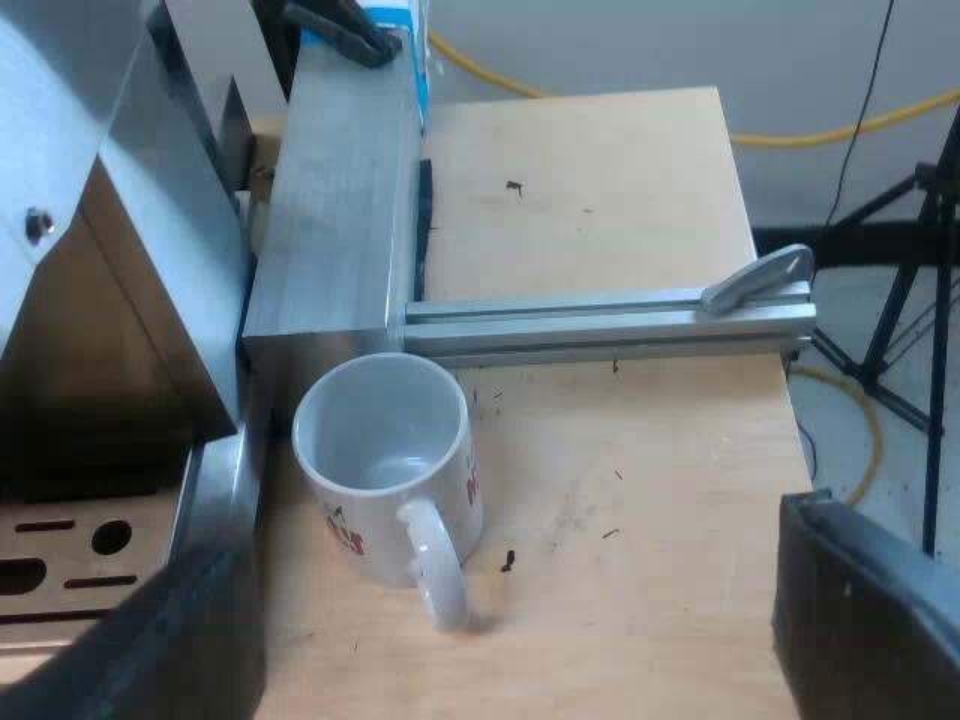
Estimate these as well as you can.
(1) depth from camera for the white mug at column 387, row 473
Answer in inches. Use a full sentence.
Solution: Seen from the camera, the white mug at column 387, row 473 lies at a depth of 18.8 in.
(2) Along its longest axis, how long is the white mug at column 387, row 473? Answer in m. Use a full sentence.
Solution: From one end to the other, the white mug at column 387, row 473 is roughly 0.119 m.
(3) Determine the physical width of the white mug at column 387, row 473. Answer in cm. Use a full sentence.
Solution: From the image, the width of the white mug at column 387, row 473 is estimated at 7.5 cm.
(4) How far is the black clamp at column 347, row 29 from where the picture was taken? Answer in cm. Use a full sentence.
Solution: From the viewpoint of this photo, the black clamp at column 347, row 29 is 63.9 cm away.
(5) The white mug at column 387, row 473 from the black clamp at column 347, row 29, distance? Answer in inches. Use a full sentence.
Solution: In the real scene, the white mug at column 387, row 473 and the black clamp at column 347, row 29 are separated by 13.2 in, point to point.
